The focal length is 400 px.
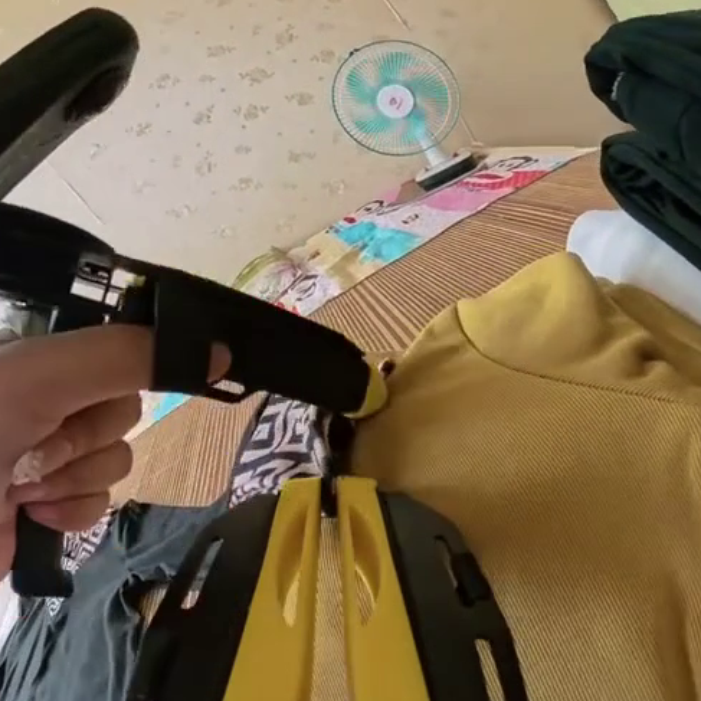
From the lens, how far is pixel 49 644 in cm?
35.8

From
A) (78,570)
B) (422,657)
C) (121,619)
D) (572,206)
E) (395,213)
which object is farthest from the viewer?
(395,213)

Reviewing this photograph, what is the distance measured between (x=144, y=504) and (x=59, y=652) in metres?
0.265

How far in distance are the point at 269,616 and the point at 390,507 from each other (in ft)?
0.150

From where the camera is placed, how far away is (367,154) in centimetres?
145.2

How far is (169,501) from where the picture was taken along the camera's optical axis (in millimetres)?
527

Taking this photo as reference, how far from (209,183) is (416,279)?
3.483 feet

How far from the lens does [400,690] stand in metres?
0.050

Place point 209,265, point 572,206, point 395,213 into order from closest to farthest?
point 572,206 < point 395,213 < point 209,265

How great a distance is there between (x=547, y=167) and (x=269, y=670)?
3.379 ft

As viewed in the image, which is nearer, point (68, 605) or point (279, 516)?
point (279, 516)

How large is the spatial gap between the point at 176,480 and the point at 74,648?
29.7cm

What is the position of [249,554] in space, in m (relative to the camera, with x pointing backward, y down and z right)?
(-0.079, 0.044, -0.022)

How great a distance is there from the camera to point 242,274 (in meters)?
1.337

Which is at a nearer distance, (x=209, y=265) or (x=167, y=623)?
(x=167, y=623)

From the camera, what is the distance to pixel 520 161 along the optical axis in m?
0.977

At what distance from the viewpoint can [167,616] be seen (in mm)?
60

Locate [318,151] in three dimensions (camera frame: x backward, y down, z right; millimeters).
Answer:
(-1425, -724, -98)

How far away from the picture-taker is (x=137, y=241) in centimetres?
141.1

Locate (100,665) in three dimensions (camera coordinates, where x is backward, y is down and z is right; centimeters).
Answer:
(-29.3, 32.8, -28.4)

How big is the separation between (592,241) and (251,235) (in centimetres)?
135.7

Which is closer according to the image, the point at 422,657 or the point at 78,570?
the point at 422,657

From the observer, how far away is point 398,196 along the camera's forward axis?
1352 millimetres
